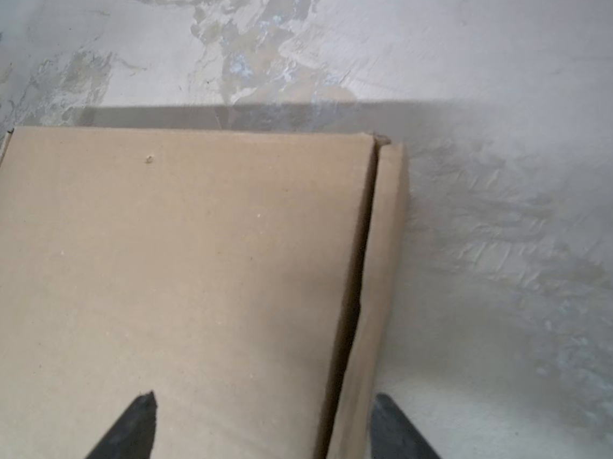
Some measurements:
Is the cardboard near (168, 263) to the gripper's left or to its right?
left
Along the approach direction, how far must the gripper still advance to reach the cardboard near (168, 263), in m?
around 0.082 meters
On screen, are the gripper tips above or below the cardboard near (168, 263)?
below
